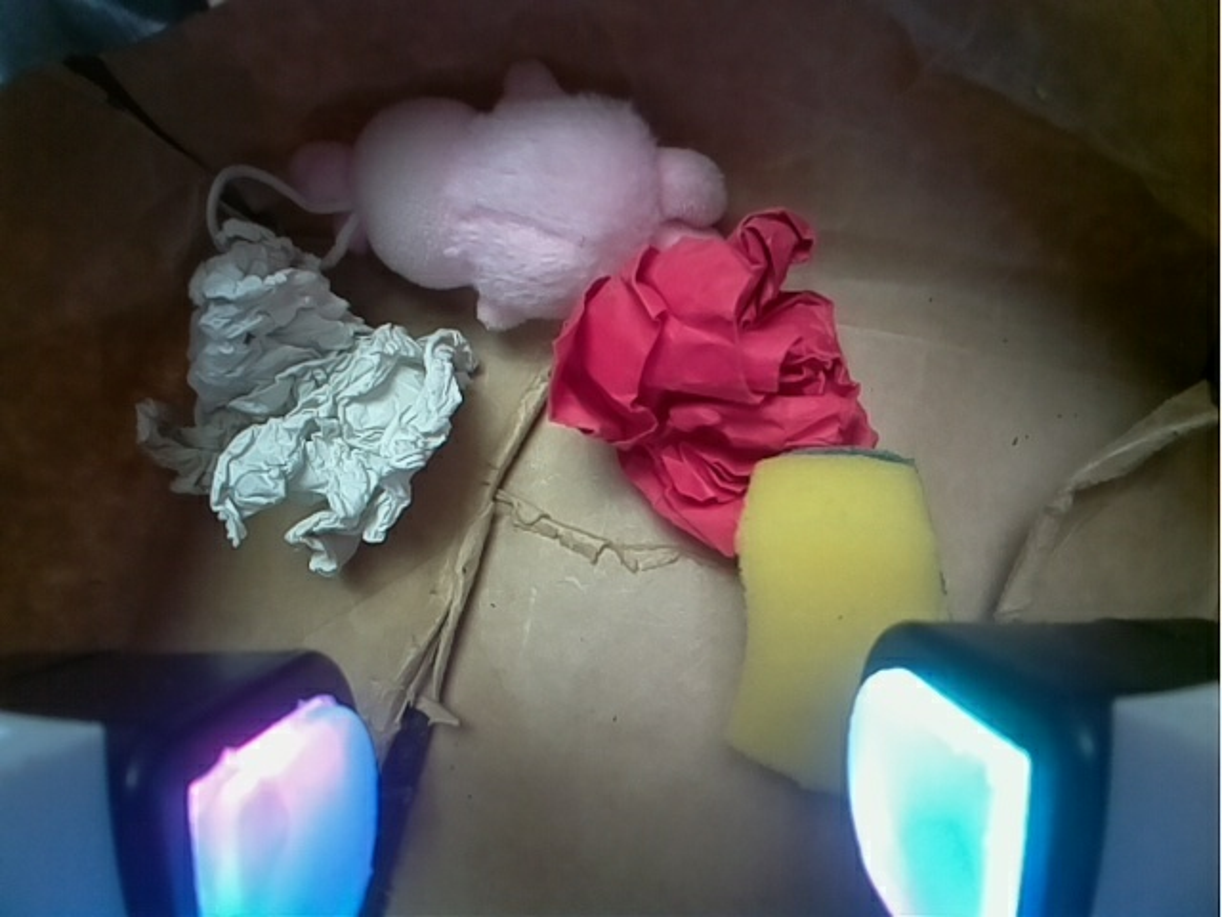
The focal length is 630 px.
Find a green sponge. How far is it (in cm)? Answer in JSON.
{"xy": [831, 591], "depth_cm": 9.3}
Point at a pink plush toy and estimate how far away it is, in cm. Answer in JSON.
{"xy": [512, 193], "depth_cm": 11.7}
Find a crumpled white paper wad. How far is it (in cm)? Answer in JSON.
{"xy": [316, 407], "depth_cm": 12.5}
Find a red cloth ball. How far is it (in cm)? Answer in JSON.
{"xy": [713, 375], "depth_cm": 10.2}
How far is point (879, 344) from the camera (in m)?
0.142
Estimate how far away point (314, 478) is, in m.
0.121
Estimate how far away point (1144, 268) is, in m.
0.121
